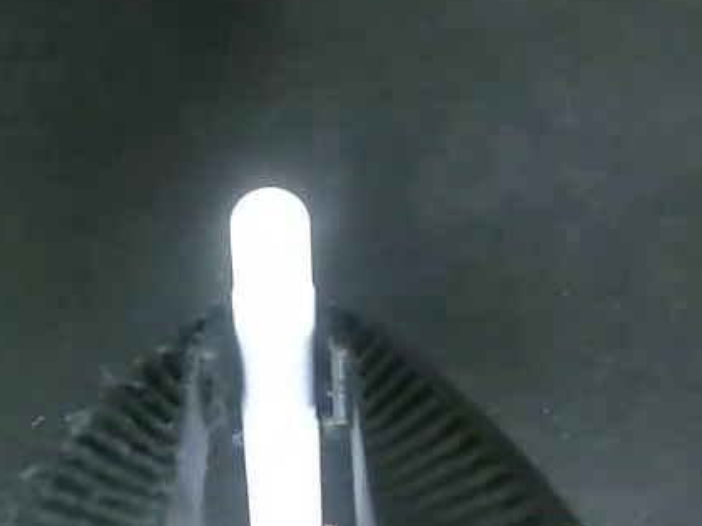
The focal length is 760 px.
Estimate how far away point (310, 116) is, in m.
0.129
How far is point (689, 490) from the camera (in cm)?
15.9
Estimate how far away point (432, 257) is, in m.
0.139
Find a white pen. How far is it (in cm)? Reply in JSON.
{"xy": [269, 261], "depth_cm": 12.2}
